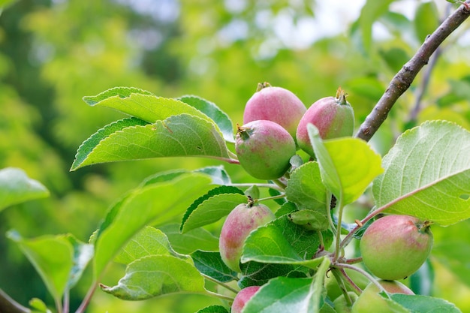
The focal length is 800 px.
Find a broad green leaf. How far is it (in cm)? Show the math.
Location: (156, 142)
Endpoints: (73, 162), (219, 135)
Size in pixels = sqrt((219 - 73)**2 + (162 - 135)**2) = 148 px
Real size ~ 6.9 cm
Distance from the camera = focal length * real size / size in pixels = 800 * 6.9 / 148 = 37.3 cm
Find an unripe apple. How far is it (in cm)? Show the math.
Location: (396, 246)
Endpoints: (363, 260), (430, 230)
Size in pixels = sqrt((430 - 363)**2 + (260 - 230)**2) = 73 px
Real size ~ 3.1 cm
Distance from the camera = focal length * real size / size in pixels = 800 * 3.1 / 73 = 34.0 cm
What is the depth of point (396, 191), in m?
0.35
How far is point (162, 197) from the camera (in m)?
0.30
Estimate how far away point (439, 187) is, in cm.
33.8
